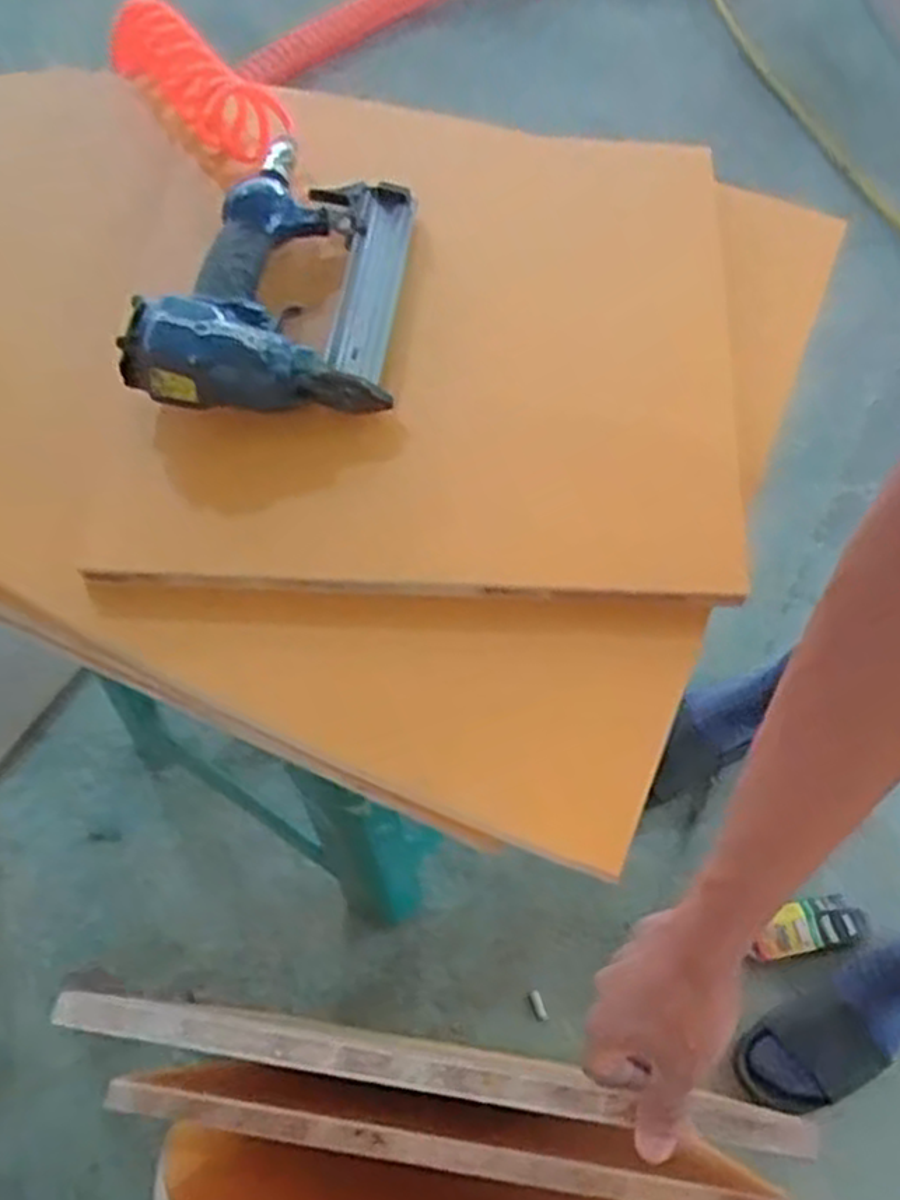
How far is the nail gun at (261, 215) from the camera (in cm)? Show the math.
Edge pixels: (133, 300), (401, 300)
Physical span ≈ 19.5 cm
Span in the image = 401 - 133 = 268 px
Focal length ≈ 1000 px
Distance from the camera = focal length * physical span / span in the image = 1000 * 19.5 / 268 = 72.8 cm
